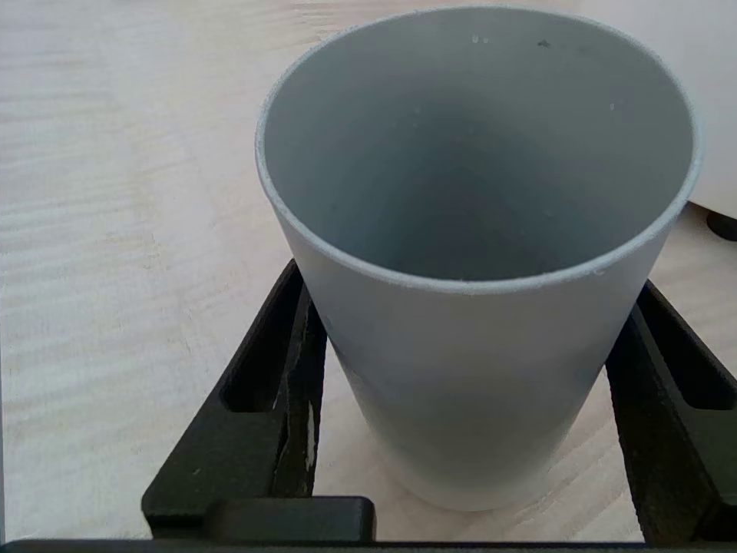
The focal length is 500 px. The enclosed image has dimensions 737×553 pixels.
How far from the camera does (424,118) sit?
0.120m

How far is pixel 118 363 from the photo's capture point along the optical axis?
0.190m

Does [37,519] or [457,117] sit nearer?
[457,117]

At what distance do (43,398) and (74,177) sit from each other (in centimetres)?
12.4

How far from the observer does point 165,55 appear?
0.345 m

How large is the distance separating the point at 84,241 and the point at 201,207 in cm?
5.1

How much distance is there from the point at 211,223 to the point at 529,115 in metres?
0.166

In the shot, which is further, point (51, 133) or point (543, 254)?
point (51, 133)

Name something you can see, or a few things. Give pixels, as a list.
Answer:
- cup (474, 369)

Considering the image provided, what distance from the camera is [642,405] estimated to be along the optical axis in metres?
0.089

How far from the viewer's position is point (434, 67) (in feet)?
0.367

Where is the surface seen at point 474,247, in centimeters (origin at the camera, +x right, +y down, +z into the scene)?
(3.2, -0.9, 14.8)

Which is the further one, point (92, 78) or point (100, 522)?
point (92, 78)

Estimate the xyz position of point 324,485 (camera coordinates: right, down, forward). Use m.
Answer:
(-0.014, 0.067, 0.162)

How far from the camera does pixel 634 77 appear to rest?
3.57 inches

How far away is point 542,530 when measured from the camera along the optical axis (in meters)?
0.151

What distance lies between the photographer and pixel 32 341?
0.197 m

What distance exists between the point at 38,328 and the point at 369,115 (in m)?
0.162
